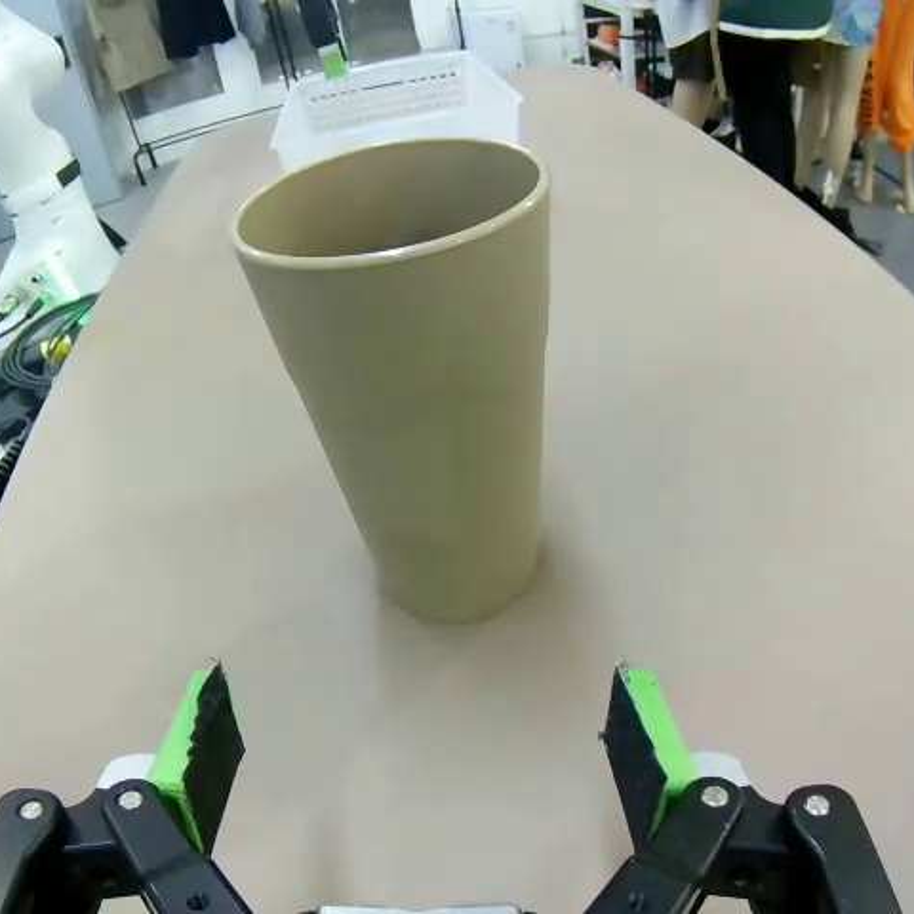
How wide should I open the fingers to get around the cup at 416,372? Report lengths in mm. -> That'd be about 71 millimetres.
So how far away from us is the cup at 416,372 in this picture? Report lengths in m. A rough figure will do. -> Its depth is about 0.17 metres.
